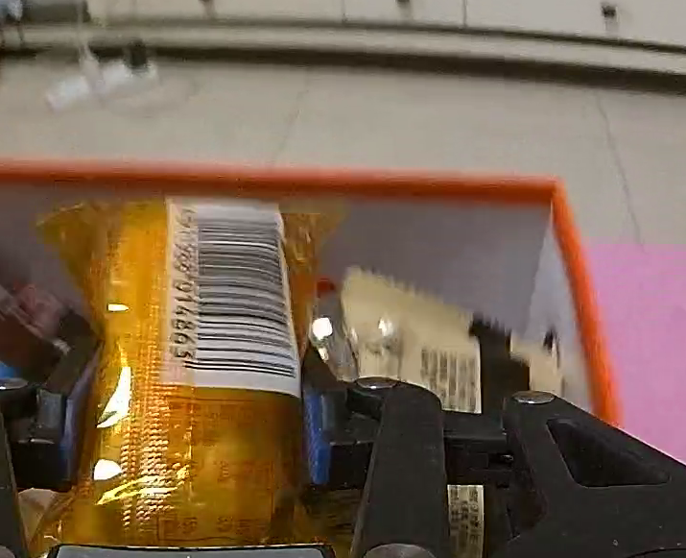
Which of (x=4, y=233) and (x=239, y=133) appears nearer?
(x=4, y=233)

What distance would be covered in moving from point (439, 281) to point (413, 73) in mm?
1261

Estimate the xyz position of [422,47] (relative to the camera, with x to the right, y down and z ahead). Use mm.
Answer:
(166, -444, 1349)

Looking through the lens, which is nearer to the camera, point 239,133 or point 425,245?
point 425,245

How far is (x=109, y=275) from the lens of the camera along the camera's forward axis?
0.124m

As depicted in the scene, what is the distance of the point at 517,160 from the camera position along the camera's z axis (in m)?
1.177

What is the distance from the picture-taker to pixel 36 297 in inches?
8.33

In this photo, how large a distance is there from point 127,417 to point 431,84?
4.420 feet

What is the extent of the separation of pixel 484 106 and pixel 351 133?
0.269m

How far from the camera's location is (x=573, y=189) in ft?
3.636

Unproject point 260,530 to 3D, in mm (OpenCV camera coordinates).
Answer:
(-11, 37, 102)

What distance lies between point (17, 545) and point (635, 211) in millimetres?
1126

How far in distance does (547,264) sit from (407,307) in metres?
0.059

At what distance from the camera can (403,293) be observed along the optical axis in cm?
18.3

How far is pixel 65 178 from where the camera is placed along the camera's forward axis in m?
0.226

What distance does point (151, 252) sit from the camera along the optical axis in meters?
0.125

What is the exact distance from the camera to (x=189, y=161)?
1190mm

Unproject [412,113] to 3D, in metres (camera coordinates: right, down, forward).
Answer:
(0.132, -0.298, 1.293)

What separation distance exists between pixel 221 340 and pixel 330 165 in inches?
42.27

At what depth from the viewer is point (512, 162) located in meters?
1.171
